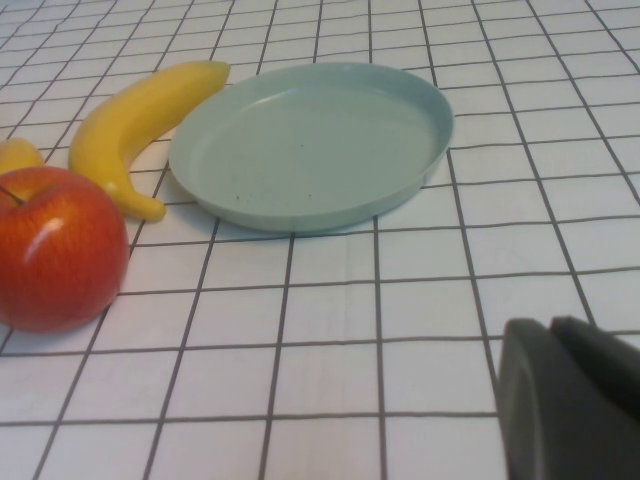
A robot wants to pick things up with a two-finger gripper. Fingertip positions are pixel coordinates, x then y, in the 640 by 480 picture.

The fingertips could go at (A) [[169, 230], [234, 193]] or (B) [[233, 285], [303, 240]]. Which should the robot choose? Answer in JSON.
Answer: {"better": "A", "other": "finger_hits_object"}

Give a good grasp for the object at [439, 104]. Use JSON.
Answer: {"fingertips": [[173, 213], [223, 187]]}

